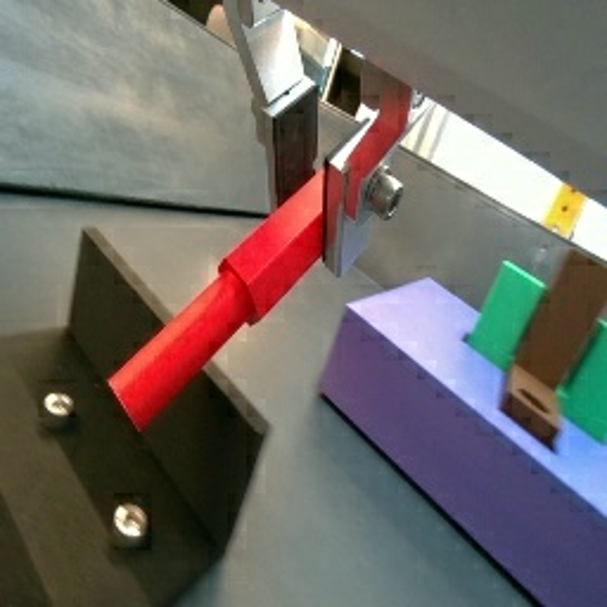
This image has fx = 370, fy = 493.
In terms of distance to the camera, which is greater: point (96, 567) or point (247, 340)?
Answer:
Point (247, 340) is further.
point (409, 304) vs point (477, 276), which is further away
Answer:
Point (477, 276) is deeper.
what depth is point (43, 193) at
Answer in inches.
Answer:
It's 11.7 in away.
Estimate how far from the lens point (307, 586) is. Answer in inches.
Answer:
Roughly 5.8 in.
How far back from the lens is point (385, 190) (inches)?
Answer:
Close to 4.5 in.
Not the pixel distance, the real one: how far is point (409, 304) from point (43, 193) (inches)?
Answer:
Around 12.0 in, point to point.
